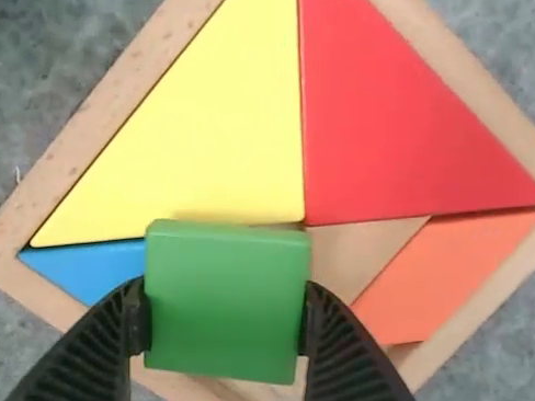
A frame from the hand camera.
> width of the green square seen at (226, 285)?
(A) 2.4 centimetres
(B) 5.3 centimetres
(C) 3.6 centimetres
(C)
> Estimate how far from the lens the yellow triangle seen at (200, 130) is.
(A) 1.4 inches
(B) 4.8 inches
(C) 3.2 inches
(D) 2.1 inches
(B)
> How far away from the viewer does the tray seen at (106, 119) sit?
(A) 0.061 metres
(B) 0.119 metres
(B)
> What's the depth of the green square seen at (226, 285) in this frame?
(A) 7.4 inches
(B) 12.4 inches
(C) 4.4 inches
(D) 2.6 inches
(C)
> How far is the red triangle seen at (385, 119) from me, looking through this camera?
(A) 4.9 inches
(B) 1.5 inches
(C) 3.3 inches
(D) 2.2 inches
(A)
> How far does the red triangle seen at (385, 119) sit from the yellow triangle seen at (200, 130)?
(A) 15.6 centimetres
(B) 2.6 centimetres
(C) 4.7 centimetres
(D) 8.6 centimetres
(C)
